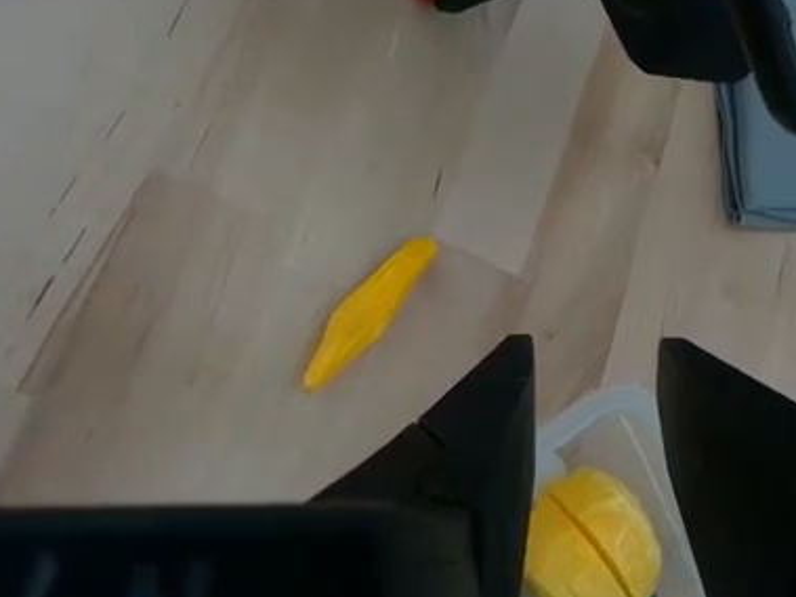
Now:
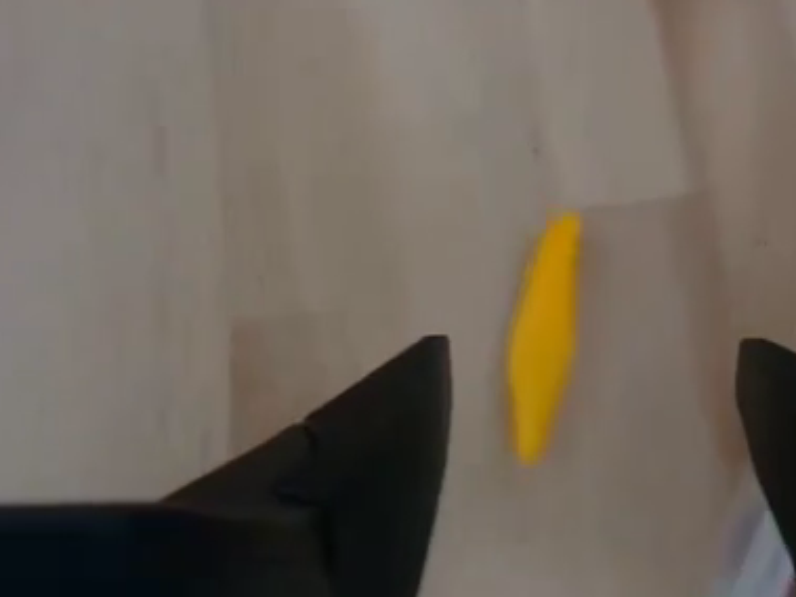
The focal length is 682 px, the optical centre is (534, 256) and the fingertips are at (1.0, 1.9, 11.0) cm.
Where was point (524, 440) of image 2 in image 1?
[311, 377]
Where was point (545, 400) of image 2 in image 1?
[339, 358]
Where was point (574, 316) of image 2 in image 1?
[396, 311]
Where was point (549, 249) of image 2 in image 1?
[406, 256]
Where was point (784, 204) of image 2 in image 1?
[577, 320]
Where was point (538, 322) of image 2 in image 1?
[368, 303]
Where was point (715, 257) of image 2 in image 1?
[512, 328]
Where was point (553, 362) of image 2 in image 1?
[361, 336]
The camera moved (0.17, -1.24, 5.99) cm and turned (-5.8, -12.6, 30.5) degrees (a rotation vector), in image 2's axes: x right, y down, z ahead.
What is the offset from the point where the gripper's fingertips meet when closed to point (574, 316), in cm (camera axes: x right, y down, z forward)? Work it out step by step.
Same point in image 1: (396, 311)
Lens distortion: small
Without the rotation = (396, 311) rotated by (5.8, 12.6, -30.5) degrees = (569, 267)
Shift in y = 267 - 316 = -49 px
Pixels from centre = 267 - 256 = 11 px
Depth = (focal length · move down - pixels from centre · move ahead) / shift = (682 · (-1.24) - 11 · 5.99) / (-49) = (-845.68 - 65.89) / (-49) = -911.57 / (-49) = 18.6 cm
Right of the camera = (x - centre x) · depth / focal length = (574 - 534) · 18.6 / 682 = 1.1 cm
Down from the camera = (y - centre y) · depth / focal length = (316 - 256) · 18.6 / 682 = 1.6 cm
Offset = (right, down, depth) - fingertips = (1.1, 1.6, 18.6) - (1.0, 1.9, 11.0) = (0.1, -0.3, 7.6) cm
Between the fingers? no
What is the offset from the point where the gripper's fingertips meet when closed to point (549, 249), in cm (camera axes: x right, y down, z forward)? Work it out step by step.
Same point in image 1: (406, 256)
Lens distortion: small
Without the rotation = (406, 256) rotated by (5.8, 12.6, -30.5) degrees = (550, 216)
Shift in y = 216 - 249 = -33 px
Pixels from centre = 216 - 256 = -40 px
Depth = (focal length · move down - pixels from centre · move ahead) / shift = (682 · (-1.24) - (-40) · 5.99) / (-33) = (-845.68 - (-239.6)) / (-33) = -606.08 / (-33) = 18.4 cm
Right of the camera = (x - centre x) · depth / focal length = (549 - 534) · 18.4 / 682 = 0.4 cm
Down from the camera = (y - centre y) · depth / focal length = (249 - 256) · 18.4 / 682 = -0.2 cm
Offset = (right, down, depth) - fingertips = (0.4, -0.2, 18.4) - (1.0, 1.9, 11.0) = (-0.6, -2.1, 7.4) cm
Between the fingers? no
